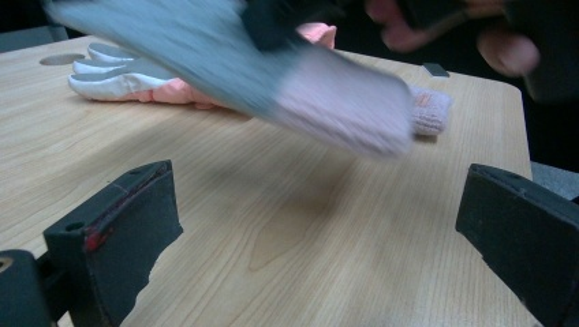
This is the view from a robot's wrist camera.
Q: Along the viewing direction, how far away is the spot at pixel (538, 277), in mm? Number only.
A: 66
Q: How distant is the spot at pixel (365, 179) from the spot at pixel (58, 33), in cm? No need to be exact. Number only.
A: 162
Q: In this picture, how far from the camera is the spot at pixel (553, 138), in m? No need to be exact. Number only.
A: 0.96
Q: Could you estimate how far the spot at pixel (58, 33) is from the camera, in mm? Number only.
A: 1283
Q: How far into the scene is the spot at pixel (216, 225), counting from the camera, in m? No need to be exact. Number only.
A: 0.16
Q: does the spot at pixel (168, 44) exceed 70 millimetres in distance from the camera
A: yes
